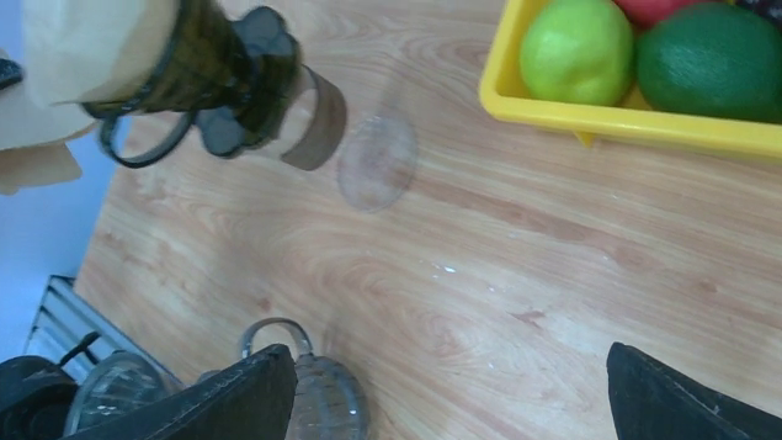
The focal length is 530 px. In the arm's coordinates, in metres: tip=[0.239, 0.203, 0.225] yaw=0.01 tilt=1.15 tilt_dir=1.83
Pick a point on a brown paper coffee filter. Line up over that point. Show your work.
Brown paper coffee filter: at (96, 40)
Where the gripper would land: (610, 383)
Offset right in the image ≈ -0.169 m
Offset up in the image ≈ 0.154 m
Image right, in the arm's axes = (cos(yaw), sin(yaw)) = (cos(0.01), sin(0.01)) = (1.000, 0.010)
Image up, in the arm's axes = (-sin(yaw), cos(yaw)) = (-0.010, 1.000)
Move = offset right · image right + offset up · image up = -0.169 · (1.000, 0.010) + 0.154 · (-0.010, 1.000) = (-0.171, 0.152) m
Goal = tip + move = (0.239, 0.203) + (-0.171, 0.152) = (0.068, 0.355) m
Length of the move = √((-0.171)² + 0.152²) = 0.229 m
Lined up before the move (within 0.02 m)? 0.229 ≥ 0.02, so no
